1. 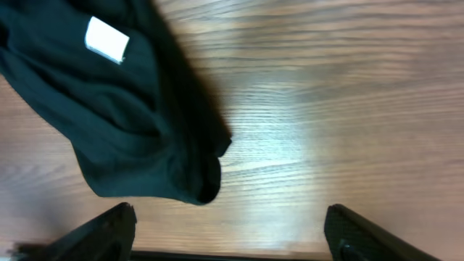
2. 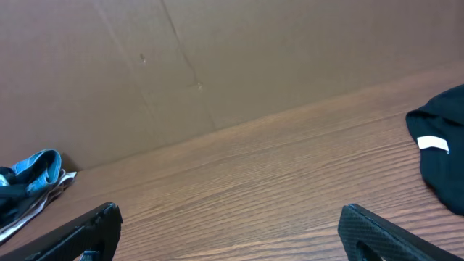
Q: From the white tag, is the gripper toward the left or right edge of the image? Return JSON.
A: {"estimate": "left"}
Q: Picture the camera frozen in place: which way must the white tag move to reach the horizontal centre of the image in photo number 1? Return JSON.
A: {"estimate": "right"}
